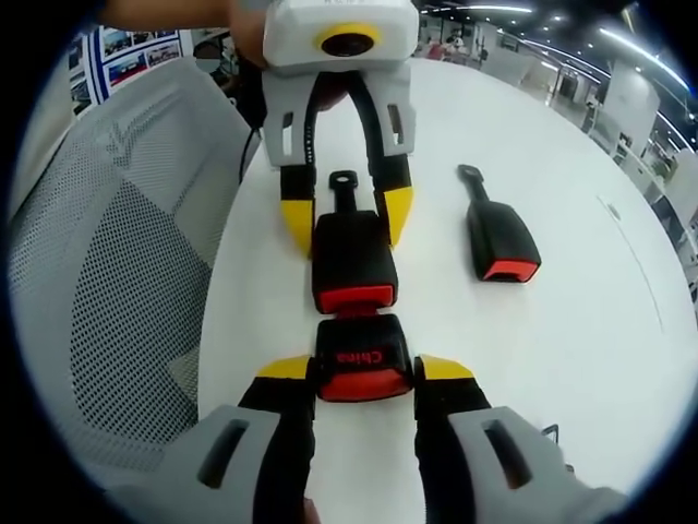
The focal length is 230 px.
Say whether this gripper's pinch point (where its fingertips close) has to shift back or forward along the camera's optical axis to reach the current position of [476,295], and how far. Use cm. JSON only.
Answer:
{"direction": "forward", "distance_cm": 3.3}

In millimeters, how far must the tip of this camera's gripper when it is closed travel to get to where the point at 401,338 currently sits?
30

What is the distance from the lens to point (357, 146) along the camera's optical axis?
0.920ft

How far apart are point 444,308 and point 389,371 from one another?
2.80 inches

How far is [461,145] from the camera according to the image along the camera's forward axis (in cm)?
29.5

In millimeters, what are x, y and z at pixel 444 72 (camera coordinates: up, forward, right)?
(691, 586, 323)

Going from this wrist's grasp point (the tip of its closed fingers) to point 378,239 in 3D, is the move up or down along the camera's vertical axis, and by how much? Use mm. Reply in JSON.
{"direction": "up", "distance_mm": 77}

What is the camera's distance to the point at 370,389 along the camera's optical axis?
101 millimetres

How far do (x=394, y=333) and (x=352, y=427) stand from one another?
6.2 cm

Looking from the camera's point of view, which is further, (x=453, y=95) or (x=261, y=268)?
(x=453, y=95)

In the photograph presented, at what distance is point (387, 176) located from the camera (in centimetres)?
14.2

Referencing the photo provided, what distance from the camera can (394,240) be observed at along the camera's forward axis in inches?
6.53

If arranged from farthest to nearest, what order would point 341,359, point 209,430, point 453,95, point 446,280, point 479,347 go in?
point 453,95, point 446,280, point 479,347, point 341,359, point 209,430

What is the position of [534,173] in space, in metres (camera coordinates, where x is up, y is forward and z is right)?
(0.143, 0.268, 0.287)

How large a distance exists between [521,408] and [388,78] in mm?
231

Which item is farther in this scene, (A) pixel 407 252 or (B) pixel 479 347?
(A) pixel 407 252

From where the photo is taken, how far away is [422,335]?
0.143m

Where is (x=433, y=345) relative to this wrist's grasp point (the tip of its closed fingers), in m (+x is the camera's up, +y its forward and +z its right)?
(0.008, 0.013, 0.047)

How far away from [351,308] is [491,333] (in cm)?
10.3

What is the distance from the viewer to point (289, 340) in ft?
0.462

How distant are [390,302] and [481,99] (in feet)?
2.029

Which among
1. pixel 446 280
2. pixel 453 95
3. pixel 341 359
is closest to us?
pixel 341 359

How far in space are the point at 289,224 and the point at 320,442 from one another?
0.137 metres

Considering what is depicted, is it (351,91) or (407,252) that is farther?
(407,252)

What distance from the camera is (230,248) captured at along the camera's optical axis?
0.185 m

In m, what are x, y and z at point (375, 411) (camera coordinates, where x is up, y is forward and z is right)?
(-0.087, 0.115, 0.012)

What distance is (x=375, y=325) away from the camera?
126 millimetres
